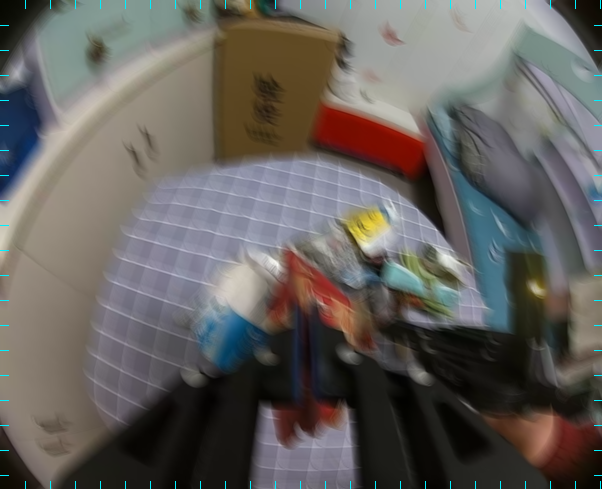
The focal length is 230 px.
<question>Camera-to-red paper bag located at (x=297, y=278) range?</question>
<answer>13.3 cm</answer>
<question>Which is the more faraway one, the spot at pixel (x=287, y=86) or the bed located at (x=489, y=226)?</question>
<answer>the bed located at (x=489, y=226)</answer>
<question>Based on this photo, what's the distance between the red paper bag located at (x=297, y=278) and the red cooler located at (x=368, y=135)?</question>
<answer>136.8 cm</answer>
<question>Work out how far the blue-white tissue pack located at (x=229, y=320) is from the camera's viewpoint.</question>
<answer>19.6 cm</answer>
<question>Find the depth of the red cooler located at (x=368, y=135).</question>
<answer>123.2 cm</answer>
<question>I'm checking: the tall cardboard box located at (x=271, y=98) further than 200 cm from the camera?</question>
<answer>no</answer>
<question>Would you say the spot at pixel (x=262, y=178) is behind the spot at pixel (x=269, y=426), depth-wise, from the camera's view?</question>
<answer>yes</answer>
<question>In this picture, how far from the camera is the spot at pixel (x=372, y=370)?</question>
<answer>6.7 cm</answer>
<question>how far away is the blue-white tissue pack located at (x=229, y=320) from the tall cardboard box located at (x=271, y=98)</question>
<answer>90.2 cm</answer>
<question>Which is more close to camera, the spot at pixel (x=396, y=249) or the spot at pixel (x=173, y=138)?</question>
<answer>the spot at pixel (x=396, y=249)</answer>
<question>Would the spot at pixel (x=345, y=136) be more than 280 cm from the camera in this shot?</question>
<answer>no</answer>
